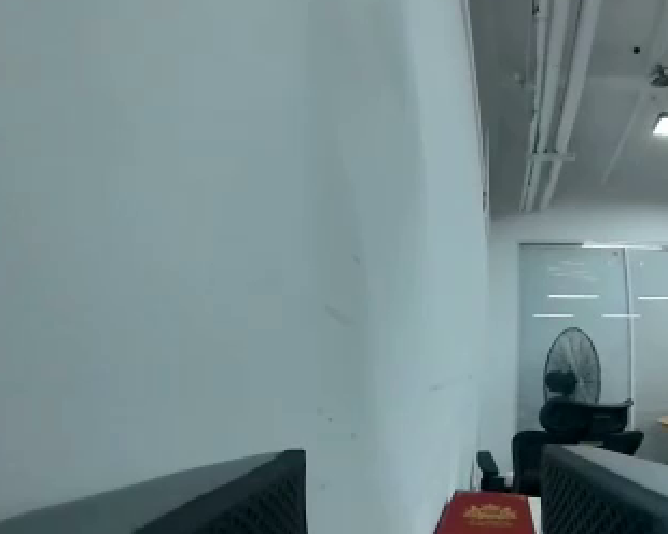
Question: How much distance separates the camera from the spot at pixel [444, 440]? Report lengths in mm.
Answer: 554 millimeters

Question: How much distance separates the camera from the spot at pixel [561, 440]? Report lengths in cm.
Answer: 82.4 centimeters

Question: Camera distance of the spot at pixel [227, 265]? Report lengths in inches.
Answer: 4.8 inches

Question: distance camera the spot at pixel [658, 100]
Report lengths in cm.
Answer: 176.2 centimeters

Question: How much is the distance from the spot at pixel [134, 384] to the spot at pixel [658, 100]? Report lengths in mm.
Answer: 3588 millimeters

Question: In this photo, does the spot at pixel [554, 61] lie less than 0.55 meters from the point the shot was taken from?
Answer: Nope

